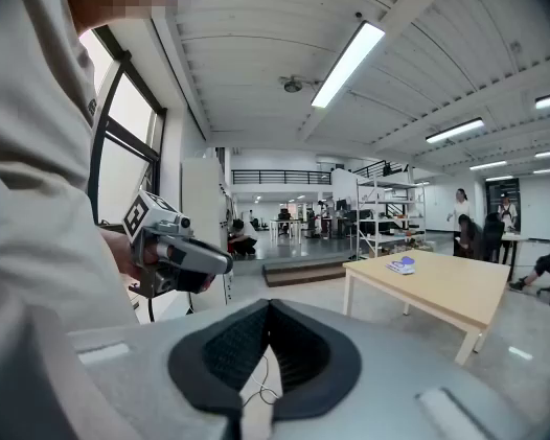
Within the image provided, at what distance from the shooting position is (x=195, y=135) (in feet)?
7.191

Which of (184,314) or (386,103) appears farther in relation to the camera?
(386,103)

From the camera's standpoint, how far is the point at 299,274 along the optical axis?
2.807 metres

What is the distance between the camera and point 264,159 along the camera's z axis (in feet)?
17.426

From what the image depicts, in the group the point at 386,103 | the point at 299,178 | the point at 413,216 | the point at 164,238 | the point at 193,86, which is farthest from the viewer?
the point at 299,178

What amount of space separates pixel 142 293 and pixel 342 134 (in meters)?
3.971

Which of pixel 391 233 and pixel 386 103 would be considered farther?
pixel 391 233

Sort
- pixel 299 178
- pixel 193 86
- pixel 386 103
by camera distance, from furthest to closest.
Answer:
pixel 299 178, pixel 386 103, pixel 193 86

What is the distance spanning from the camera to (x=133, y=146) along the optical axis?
1.148 metres

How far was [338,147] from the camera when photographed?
3.367 metres

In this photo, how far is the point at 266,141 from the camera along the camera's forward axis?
10.066ft

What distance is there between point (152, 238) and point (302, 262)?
10.742ft

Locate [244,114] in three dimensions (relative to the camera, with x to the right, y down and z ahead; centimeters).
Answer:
(-52.7, -184.3, 240.3)

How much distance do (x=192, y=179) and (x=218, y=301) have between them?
58.94 inches

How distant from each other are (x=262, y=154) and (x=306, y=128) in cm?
280.5

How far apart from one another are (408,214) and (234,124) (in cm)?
466.0

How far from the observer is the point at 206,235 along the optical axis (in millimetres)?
1704

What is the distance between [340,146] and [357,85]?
1792 millimetres

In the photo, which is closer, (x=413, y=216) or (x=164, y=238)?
(x=164, y=238)

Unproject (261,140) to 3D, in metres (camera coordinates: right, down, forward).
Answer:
(-0.265, -1.655, 3.052)

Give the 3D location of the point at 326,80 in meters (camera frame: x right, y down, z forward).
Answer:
(0.560, -1.475, 1.305)

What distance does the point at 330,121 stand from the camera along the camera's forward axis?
2.657 meters

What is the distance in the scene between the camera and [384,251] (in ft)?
9.964
